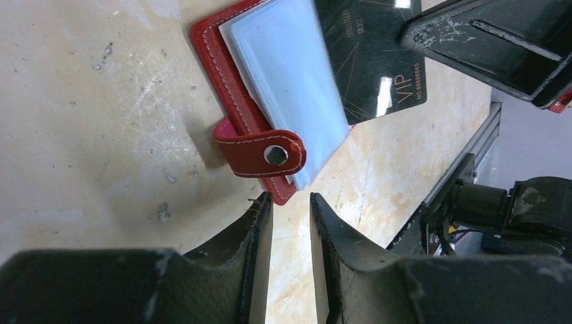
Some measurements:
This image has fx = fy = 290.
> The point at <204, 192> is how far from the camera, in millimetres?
138 millimetres.
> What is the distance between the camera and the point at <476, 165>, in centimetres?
52.4 centimetres.
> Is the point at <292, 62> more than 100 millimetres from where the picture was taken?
Yes.
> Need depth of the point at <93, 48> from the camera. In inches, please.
3.9 inches.
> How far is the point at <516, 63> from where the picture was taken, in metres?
0.162 metres.
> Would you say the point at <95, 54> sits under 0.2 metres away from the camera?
Yes.
